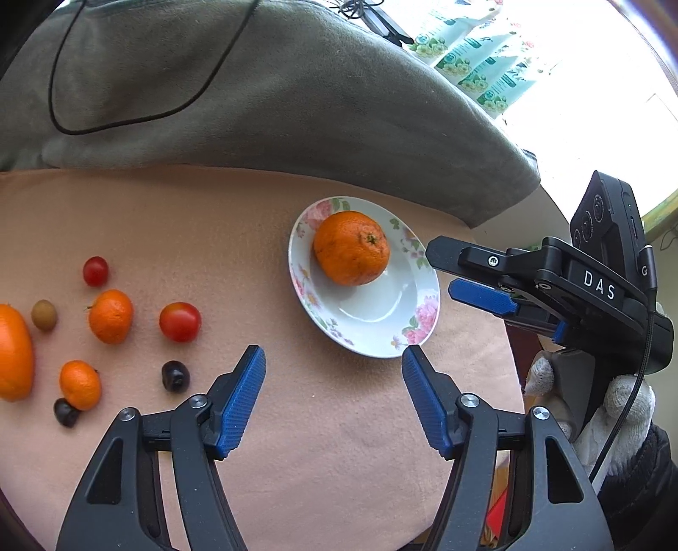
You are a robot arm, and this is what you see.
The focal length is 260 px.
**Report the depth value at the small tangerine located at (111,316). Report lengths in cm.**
Close to 12.6 cm.

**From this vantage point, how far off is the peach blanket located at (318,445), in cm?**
I'd say 18.5 cm.

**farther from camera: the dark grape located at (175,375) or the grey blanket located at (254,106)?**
The grey blanket is further.

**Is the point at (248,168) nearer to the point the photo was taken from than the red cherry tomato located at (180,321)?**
No.

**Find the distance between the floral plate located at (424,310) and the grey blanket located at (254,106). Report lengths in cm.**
Best guess: 25.8 cm.

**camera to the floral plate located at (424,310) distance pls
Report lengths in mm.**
Depth: 273 mm.

